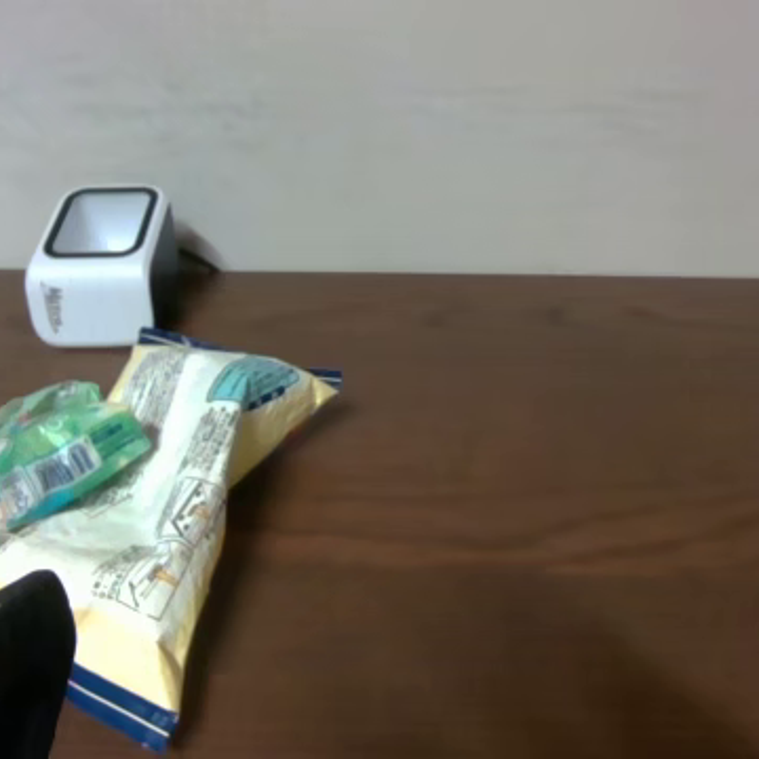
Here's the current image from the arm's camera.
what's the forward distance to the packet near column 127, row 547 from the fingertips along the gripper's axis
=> 15cm
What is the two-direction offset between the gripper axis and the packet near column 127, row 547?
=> left by 11cm, then down by 10cm
